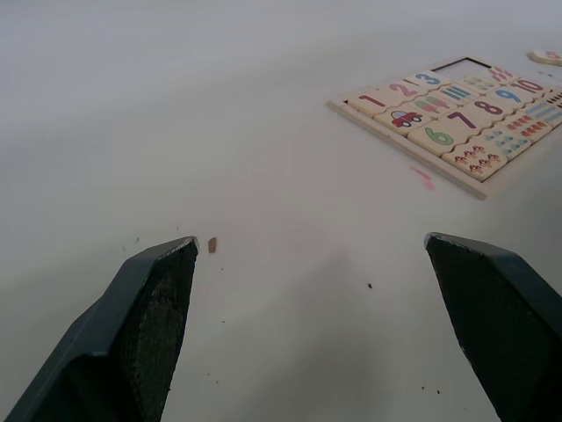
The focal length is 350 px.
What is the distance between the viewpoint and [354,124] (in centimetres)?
23.6

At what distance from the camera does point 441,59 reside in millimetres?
341

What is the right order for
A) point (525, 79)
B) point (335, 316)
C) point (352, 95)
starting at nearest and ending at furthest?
point (335, 316)
point (352, 95)
point (525, 79)

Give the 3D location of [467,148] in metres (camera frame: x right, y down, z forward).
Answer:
(0.121, -0.041, 0.222)

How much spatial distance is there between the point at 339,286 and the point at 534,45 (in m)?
0.430

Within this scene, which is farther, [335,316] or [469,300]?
[335,316]

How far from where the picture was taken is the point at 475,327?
0.079 m

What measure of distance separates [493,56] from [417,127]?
209mm

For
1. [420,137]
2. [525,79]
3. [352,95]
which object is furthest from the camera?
[525,79]

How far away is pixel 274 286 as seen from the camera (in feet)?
0.462

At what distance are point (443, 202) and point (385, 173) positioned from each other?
3.5cm

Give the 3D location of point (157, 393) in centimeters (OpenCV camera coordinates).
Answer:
(-2.5, 3.7, 6.9)

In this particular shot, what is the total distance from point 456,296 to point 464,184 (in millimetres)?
133

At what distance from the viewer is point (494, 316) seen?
2.82 inches

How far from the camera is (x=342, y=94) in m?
0.267

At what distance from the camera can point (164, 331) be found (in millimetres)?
74

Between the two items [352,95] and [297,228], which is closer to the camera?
[297,228]

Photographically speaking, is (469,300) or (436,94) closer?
(469,300)

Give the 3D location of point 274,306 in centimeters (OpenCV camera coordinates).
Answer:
(-0.3, 3.7, 13.4)

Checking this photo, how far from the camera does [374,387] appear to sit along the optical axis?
114 millimetres

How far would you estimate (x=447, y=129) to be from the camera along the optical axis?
236 mm

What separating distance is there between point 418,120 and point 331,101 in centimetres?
6.4

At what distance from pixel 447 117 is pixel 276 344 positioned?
21.1cm
